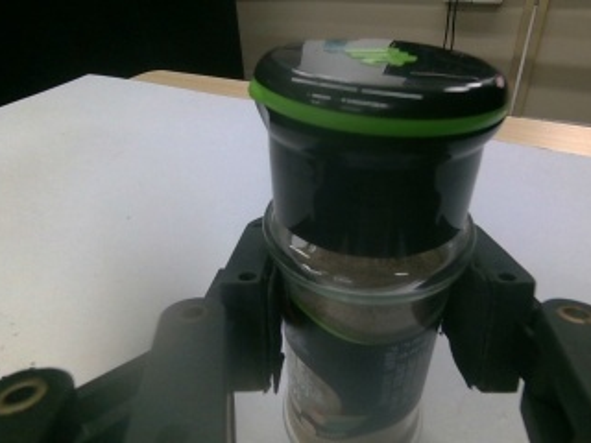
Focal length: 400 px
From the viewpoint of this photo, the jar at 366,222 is 2.2 inches away.
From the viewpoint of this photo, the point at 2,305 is 8.5 inches away.
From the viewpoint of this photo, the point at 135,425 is 1.9 inches away.
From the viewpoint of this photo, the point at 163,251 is 9.3 inches away.
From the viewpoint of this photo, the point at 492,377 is 2.8 inches away.
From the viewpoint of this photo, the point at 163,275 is 8.7 inches away.
